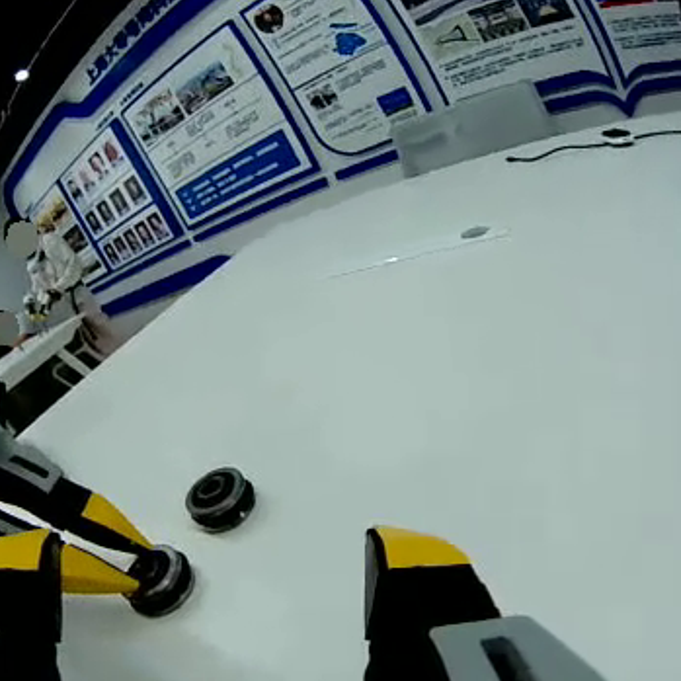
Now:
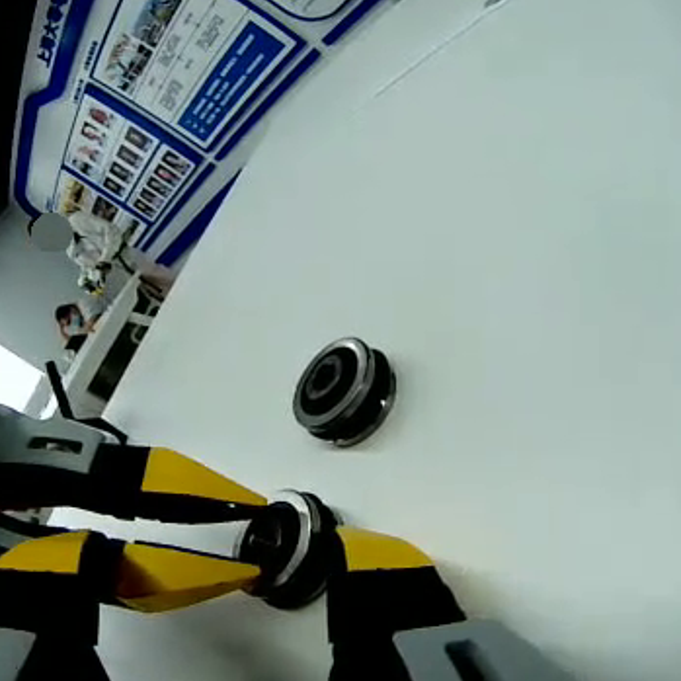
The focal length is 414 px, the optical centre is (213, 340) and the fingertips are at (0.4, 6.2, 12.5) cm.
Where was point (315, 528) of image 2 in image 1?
[176, 573]
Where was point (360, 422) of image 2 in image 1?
[223, 520]
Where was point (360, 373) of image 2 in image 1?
[233, 493]
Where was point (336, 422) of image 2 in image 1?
[209, 516]
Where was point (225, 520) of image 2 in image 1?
[124, 550]
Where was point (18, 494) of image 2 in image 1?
out of view
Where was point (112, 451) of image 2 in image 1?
[66, 484]
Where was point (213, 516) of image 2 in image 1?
[118, 545]
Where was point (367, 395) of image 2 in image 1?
[233, 506]
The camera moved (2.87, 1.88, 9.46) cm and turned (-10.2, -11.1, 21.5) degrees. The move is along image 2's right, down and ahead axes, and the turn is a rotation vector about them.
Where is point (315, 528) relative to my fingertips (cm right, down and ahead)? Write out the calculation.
Same point in image 1: (176, 573)
Lens distortion: too large to triangulate
Depth: about 12.2 cm
Right of the camera: about 3.3 cm
Down from the camera: about 6.1 cm
Offset = (right, down, depth) - fingertips = (3.3, 6.1, 12.2) - (0.4, 6.2, 12.5) = (2.9, -0.1, -0.3) cm
Would the fingertips close on that exact spot? maybe
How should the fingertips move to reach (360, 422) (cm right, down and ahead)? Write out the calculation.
Same point in image 1: (223, 520)
Lens distortion: small
Without the rotation = (223, 520) rotated by (10.2, 11.1, -21.5) degrees = (351, 414)
Parallax in x = 351 - 360 = -9 px, too small to triangulate
Depth: about 14.6 cm
Right of the camera: about 5.5 cm
Down from the camera: about 3.0 cm
Offset = (right, down, depth) - fingertips = (5.5, 3.0, 14.6) - (0.4, 6.2, 12.5) = (5.1, -3.2, 2.1) cm
Would the fingertips close on that exact spot? no
